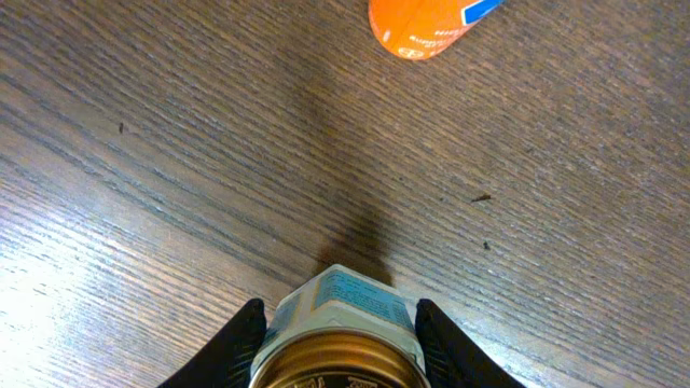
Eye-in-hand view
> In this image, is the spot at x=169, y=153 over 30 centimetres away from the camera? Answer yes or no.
No.
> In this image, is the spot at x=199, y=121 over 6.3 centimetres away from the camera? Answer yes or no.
Yes.
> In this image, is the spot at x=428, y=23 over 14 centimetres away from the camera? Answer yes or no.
No.
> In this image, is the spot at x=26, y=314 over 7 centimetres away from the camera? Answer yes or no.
Yes.
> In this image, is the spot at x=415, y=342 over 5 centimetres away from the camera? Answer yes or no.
Yes.
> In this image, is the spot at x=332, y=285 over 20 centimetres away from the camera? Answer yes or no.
No.
